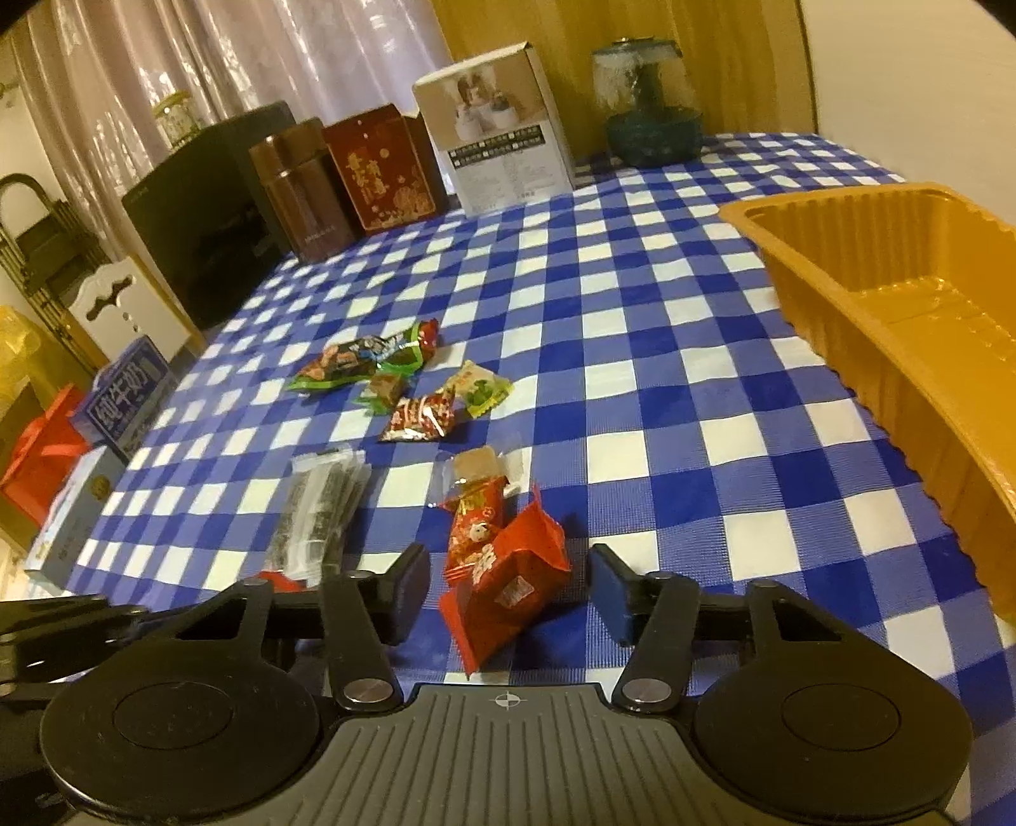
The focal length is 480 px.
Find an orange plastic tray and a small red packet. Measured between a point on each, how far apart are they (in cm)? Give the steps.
Orange plastic tray: at (897, 279), depth ~ 22.2 cm
Small red packet: at (520, 572), depth ~ 15.2 cm
Gap in the image plane ~ 29.8 cm
Depth gap = 22.2 - 15.2 = 7.0 cm
Total distance = sqrt(gap in the image plane**2 + depth gap**2) = sqrt(29.8**2 + 7.0**2) = 30.6 cm
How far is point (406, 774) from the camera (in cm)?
4.2
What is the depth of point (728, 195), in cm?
37.6
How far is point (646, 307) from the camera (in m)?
0.282
